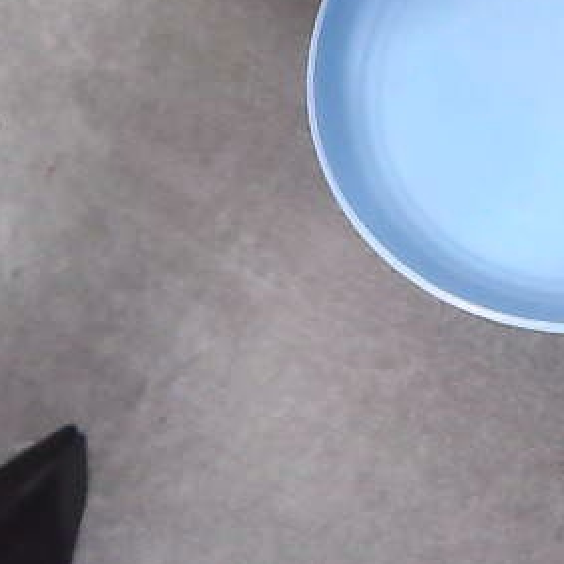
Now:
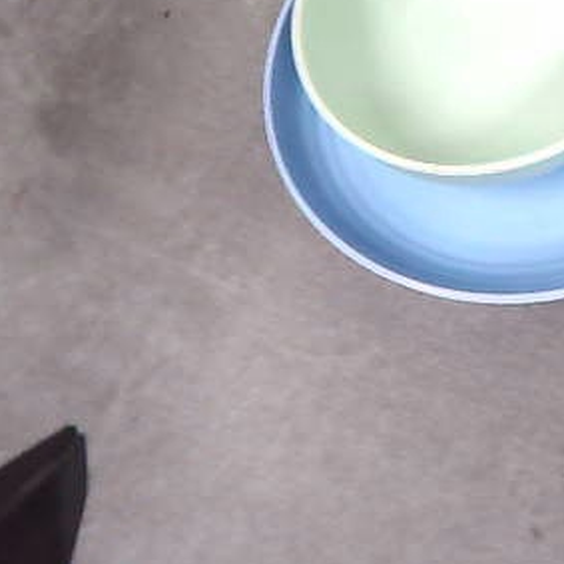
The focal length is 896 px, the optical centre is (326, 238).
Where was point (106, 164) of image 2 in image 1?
[142, 141]
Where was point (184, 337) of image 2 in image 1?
[216, 336]
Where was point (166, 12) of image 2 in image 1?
out of view
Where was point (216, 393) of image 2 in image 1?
[247, 399]
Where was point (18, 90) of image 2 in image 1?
[54, 55]
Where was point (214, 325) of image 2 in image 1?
[247, 325]
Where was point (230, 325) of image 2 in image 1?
[264, 327]
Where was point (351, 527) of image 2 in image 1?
[383, 556]
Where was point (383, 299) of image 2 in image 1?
[429, 311]
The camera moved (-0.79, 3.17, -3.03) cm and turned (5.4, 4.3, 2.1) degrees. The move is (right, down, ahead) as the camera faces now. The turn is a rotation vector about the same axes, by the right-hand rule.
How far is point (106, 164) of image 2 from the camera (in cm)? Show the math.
Match in image 1: (142, 141)
Lens distortion: small
Without the rotation = (142, 141) rotated by (-5.4, -4.3, -2.1) degrees = (70, 233)
Shift in y = 233 - 164 = 69 px
Pixels from centre = 233 - 238 = -5 px
Depth = (focal length * move down - pixels from centre * move ahead) / shift = (896 * 3.17 - (-5) * (-3.03)) / 69 = (2840.32 - 15.15) / 69 = 2825.17 / 69 = 40.9 cm
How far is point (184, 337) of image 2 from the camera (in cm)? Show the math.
Match in image 1: (216, 336)
Lens distortion: small
Without the rotation = (216, 336) rotated by (-5.4, -4.3, -2.1) degrees = (150, 430)
Shift in y = 430 - 337 = 93 px
Pixels from centre = 430 - 238 = 192 px
Depth = (focal length * move down - pixels from centre * move ahead) / shift = (896 * 3.17 - 192 * (-3.03)) / 93 = (2840.32 - (-581.76)) / 93 = 3422.08 / 93 = 36.8 cm
